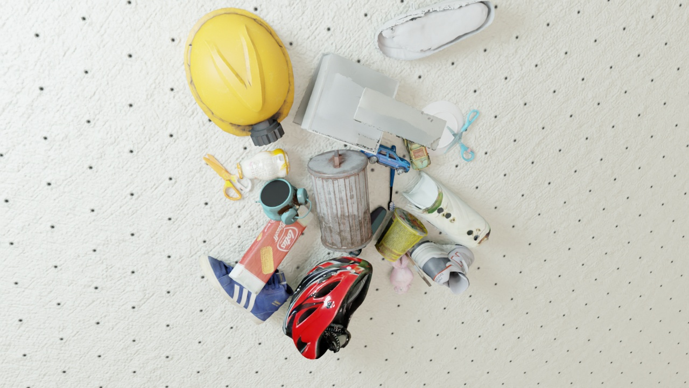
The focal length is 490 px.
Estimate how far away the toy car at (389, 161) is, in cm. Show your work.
Edges: (363, 151), (409, 170)
True size parallel to the image plane ≈ 11.2 cm
Size in pixels = √((409 − 363)² + (170 − 151)²) = 50 px
Depth = focal length × true size ÷ size in pixels = 490 × 11.2 ÷ 50 = 109.8 cm
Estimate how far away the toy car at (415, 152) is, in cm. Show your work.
Edges: (407, 139), (417, 170)
True size parallel to the image plane ≈ 7.4 cm
Size in pixels = √((417 − 407)² + (170 − 139)²) = 33 px
Depth = focal length × true size ÷ size in pixels = 490 × 7.4 ÷ 33 = 109.9 cm
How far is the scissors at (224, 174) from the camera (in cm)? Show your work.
Edges: (208, 153), (235, 200)
True size parallel to the image plane ≈ 11.6 cm
Size in pixels = √((235 − 208)² + (200 − 153)²) = 54 px
Depth = focal length × true size ÷ size in pixels = 490 × 11.6 ÷ 54 = 105.3 cm
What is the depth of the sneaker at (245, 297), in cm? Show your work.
Edges: (201, 256), (274, 312)
True size parallel to the image plane ≈ 21.1 cm
Size in pixels = √((274 − 201)² + (312 − 256)²) = 92 px
Depth = focal length × true size ÷ size in pixels = 490 × 21.1 ÷ 92 = 112.4 cm
